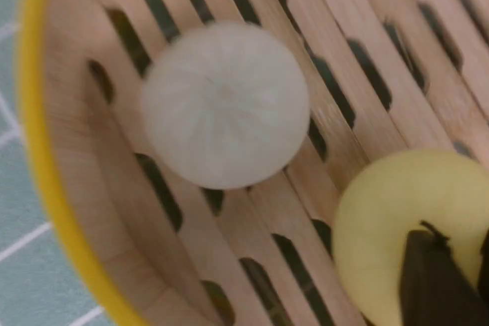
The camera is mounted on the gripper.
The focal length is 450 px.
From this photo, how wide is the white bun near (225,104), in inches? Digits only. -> 2.0
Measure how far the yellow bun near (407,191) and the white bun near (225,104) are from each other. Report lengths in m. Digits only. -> 0.056
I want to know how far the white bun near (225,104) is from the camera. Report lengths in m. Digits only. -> 0.126
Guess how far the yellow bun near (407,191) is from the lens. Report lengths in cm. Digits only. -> 12.4
